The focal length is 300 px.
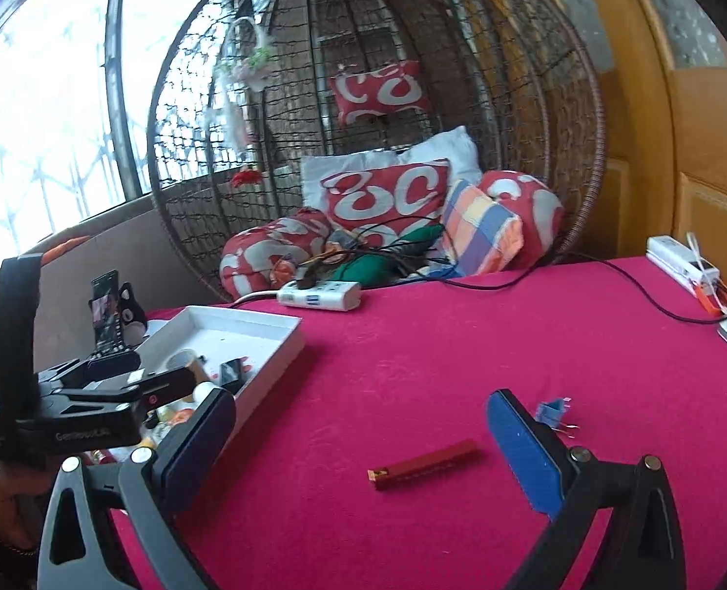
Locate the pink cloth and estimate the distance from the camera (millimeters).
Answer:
(437, 353), 316 millimeters

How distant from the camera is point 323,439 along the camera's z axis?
24.5cm

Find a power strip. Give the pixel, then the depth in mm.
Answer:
[320, 295], 440 mm

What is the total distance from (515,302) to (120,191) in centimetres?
107.3

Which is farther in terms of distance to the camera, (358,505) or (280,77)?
(280,77)

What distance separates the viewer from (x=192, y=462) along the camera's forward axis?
71mm

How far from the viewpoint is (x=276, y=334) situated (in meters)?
0.395

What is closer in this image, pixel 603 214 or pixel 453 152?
pixel 603 214

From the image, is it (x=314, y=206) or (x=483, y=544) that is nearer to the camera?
(x=483, y=544)

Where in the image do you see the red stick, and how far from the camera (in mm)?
(423, 464), 187 mm

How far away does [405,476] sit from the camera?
0.608ft

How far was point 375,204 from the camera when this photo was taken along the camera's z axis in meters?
0.827

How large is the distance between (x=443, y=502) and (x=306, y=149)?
1.047 meters

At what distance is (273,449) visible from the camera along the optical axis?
0.243m

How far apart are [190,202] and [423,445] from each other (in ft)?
2.387

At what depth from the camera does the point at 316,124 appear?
92.4 centimetres

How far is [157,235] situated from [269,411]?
0.699 metres

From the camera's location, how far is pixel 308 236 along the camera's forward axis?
2.317 ft

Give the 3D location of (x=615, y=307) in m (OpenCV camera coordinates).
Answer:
(0.325, 0.014, 0.287)

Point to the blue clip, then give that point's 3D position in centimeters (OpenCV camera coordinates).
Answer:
(551, 412), at (14.2, 8.7, 18.1)

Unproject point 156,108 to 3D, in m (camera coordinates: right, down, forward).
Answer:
(-0.481, -0.440, 0.476)
